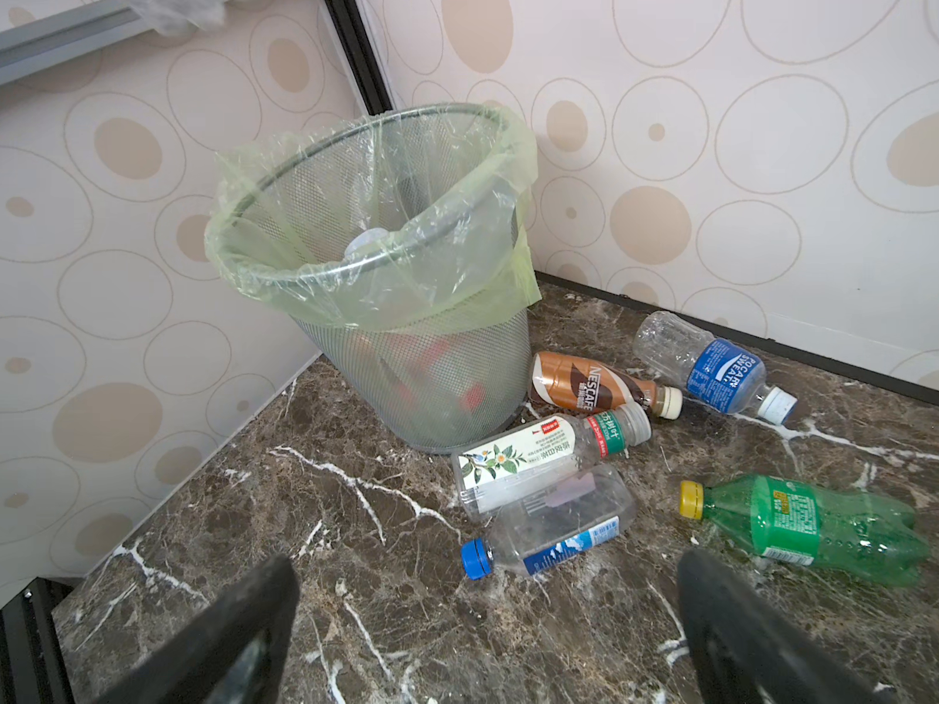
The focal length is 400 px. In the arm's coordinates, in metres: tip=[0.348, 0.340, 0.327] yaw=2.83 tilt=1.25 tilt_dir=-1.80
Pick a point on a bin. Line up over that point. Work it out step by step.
Bin: pixel (431, 378)
Where the gripper would land: (572, 702)
Error right in the image ~ -0.085 m
Error up in the image ~ 0.206 m
Image right, in the arm's axes = (cos(yaw), sin(yaw)) = (cos(2.83), sin(2.83)) = (-0.952, 0.307)
Image up, in the arm's axes = (-sin(yaw), cos(yaw)) = (-0.307, -0.952)
Move = error right * image right + error up * image up = -0.085 * (-0.952, 0.307) + 0.206 * (-0.307, -0.952) = (0.018, -0.222) m
Goal = tip + move = (0.348, 0.340) + (0.018, -0.222) = (0.366, 0.118) m
Length of the move = sqrt(0.018**2 + (-0.222)**2) = 0.223 m
Lined up to begin with (within 0.02 m)? 0.223 >= 0.02, so no
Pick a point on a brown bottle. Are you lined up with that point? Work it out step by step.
Brown bottle: pixel (589, 383)
Where the gripper would land: (572, 702)
Error right in the image ~ 0.061 m
Error up in the image ~ 0.244 m
Image right, in the arm's axes = (cos(yaw), sin(yaw)) = (cos(2.83), sin(2.83)) = (-0.952, 0.307)
Image up, in the arm's axes = (-sin(yaw), cos(yaw)) = (-0.307, -0.952)
Move = error right * image right + error up * image up = 0.061 * (-0.952, 0.307) + 0.244 * (-0.307, -0.952) = (-0.133, -0.214) m
Goal = tip + move = (0.348, 0.340) + (-0.133, -0.214) = (0.215, 0.126) m
Length of the move = sqrt((-0.133)**2 + (-0.214)**2) = 0.252 m
Lined up (within 0.02 m)? 0.252 >= 0.02, so no
